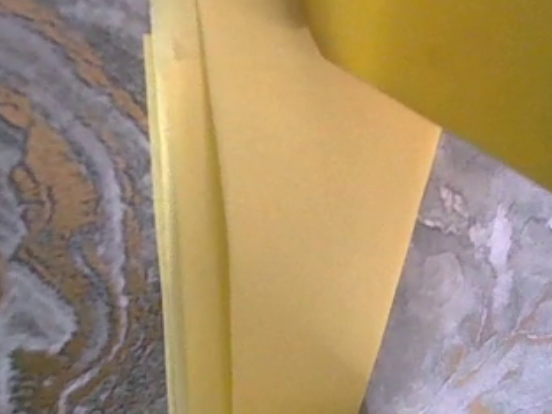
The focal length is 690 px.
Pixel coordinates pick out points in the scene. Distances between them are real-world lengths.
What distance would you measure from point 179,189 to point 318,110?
0.018 metres

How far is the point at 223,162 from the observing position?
0.071 metres

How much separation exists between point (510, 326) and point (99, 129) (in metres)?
0.076

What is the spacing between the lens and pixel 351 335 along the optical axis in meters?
0.086

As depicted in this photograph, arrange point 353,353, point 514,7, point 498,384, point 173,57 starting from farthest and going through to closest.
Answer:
point 498,384 > point 353,353 > point 173,57 > point 514,7

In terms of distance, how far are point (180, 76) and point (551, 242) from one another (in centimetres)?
7.4

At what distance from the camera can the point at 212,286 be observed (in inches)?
2.92

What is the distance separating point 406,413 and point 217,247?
4.3cm

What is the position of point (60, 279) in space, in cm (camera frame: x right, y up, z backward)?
(-1.9, -0.6, -6.5)

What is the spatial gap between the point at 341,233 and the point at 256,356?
17 millimetres

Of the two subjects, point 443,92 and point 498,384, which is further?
point 498,384

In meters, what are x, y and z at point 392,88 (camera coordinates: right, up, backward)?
(0.010, 0.011, -0.061)

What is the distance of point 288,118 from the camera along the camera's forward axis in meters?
0.074

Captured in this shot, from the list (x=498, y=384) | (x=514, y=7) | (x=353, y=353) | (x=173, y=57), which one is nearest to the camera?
(x=514, y=7)

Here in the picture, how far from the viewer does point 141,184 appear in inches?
2.65

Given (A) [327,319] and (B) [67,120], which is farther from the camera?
(A) [327,319]

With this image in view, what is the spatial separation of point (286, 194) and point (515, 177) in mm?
45

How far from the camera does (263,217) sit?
0.075 m

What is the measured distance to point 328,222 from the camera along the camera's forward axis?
0.264 feet

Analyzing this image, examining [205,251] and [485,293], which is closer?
[205,251]

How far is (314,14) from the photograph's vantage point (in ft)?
0.228

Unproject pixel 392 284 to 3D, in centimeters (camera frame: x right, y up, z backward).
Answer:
(1.5, -1.0, -8.9)

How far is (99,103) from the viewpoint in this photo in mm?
64
